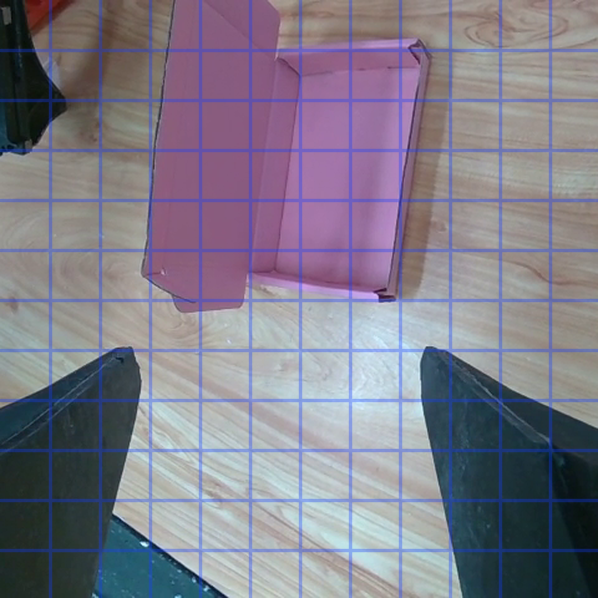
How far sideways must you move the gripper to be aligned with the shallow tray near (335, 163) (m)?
Should be 0.04m right.
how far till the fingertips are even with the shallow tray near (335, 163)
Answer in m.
I'd say 0.17m.
